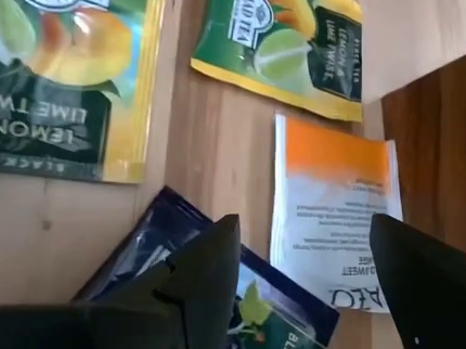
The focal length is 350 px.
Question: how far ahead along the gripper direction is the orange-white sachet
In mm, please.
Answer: 31 millimeters

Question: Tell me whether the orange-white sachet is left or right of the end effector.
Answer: right

